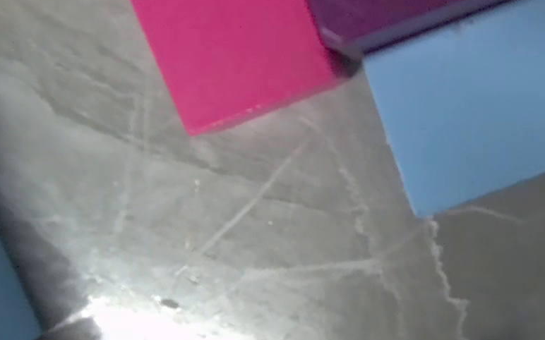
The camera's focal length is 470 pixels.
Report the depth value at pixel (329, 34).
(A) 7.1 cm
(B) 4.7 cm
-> (A) 7.1 cm
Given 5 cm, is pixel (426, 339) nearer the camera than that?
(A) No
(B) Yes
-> (A) No
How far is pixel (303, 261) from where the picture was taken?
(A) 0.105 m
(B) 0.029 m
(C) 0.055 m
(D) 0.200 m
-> (A) 0.105 m
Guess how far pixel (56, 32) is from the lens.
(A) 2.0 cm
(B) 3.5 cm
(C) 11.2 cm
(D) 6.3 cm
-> (C) 11.2 cm
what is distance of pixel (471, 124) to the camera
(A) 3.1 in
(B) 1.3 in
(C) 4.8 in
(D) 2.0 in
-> (A) 3.1 in
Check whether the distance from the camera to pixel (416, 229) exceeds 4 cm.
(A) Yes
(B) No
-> (A) Yes
